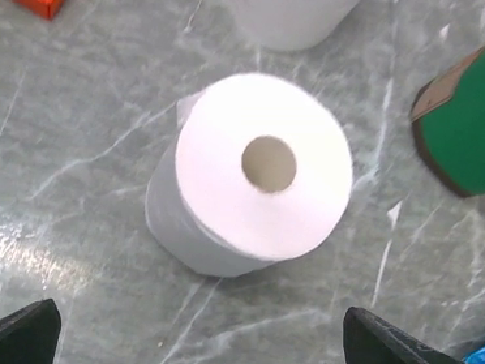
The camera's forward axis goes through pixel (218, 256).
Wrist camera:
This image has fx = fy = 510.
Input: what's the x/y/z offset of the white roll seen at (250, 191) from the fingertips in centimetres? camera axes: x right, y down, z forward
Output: (2.4, -5.5, 14.3)
